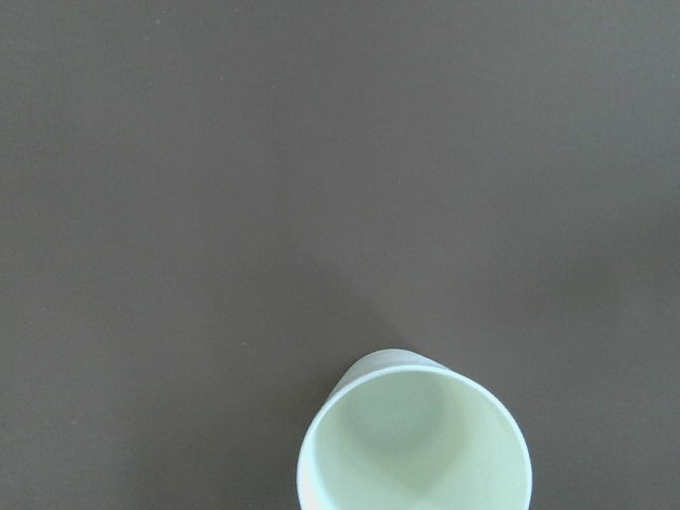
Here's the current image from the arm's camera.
Estimate the camera's range to pixel <162, 217>. A rough figure will do. Answer: 25 centimetres
Distance of pixel <162, 217> relative to pixel <319, 344>? A rough figure will do. Answer: 10 centimetres
From the camera's point of view, is pixel <566, 245> more than 60 centimetres away? (yes/no) Answer: no
Taking depth into account, what's the distance between pixel <522, 108> and pixel <605, 326>? A rough figure will do. Answer: 11 centimetres
Guess how far pixel <605, 326> is from the lens. A rough figure will do. Answer: 24 centimetres
dist pixel <677, 448> to pixel <566, 245>? A rough figure will do. Answer: 11 centimetres
How far away does pixel <319, 344> sit from the point where this was shot? A rough figure will do. Answer: 25 centimetres
